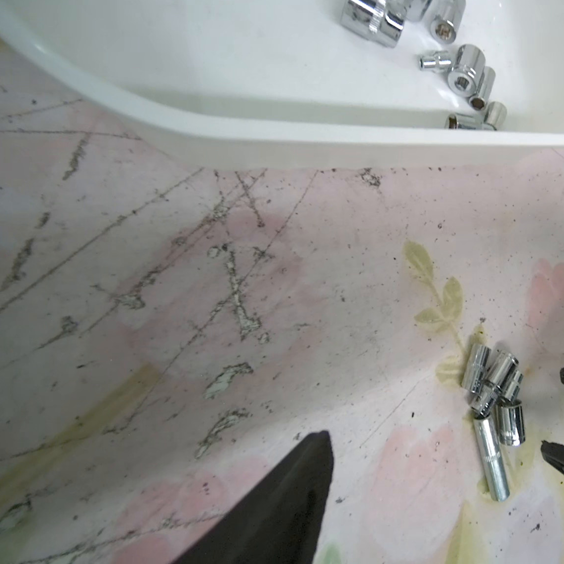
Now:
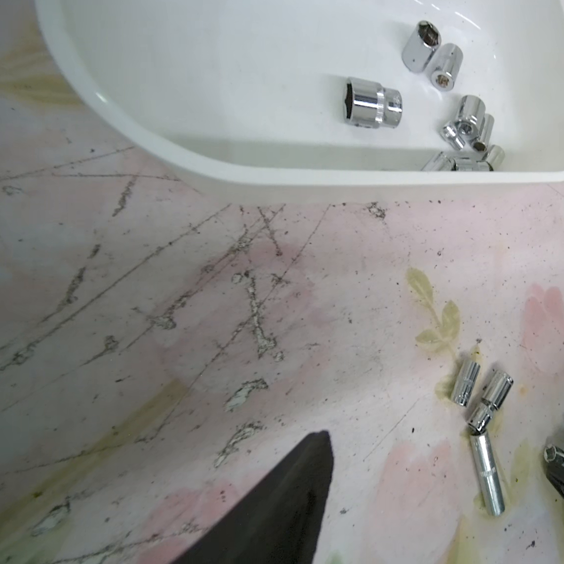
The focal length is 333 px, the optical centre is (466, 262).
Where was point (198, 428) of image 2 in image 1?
[175, 417]
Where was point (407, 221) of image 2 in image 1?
[404, 190]
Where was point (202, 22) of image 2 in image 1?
out of view
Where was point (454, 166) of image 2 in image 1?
[455, 124]
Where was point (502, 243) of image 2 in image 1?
[508, 215]
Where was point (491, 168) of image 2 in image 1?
[495, 128]
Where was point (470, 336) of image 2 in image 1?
[473, 315]
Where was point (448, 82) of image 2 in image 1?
[449, 33]
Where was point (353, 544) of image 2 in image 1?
[350, 533]
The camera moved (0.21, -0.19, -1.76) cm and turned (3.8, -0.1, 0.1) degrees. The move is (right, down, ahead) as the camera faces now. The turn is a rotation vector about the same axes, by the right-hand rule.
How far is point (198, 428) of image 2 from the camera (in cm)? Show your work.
Match in image 1: (175, 417)
Lens distortion: small, but non-square pixels can throw off triangulation
Depth by eye ≈ 14.6 cm
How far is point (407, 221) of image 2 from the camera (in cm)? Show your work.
Match in image 1: (404, 190)
Lens distortion: small
With the camera's turn undone = (404, 190) rotated by (-3.8, 0.1, -0.1) degrees = (405, 213)
Shift in y = 213 - 221 = -8 px, too small to triangulate
Depth by eye ≈ 21.6 cm
